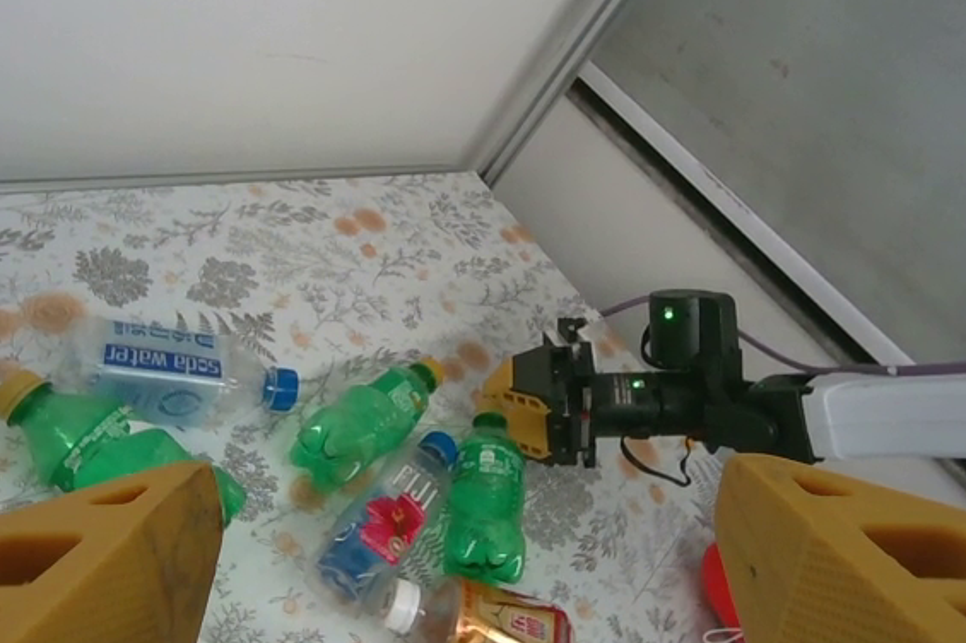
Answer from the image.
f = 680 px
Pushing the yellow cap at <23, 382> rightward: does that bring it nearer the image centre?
Yes.
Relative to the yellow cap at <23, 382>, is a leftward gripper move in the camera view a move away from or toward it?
Toward.
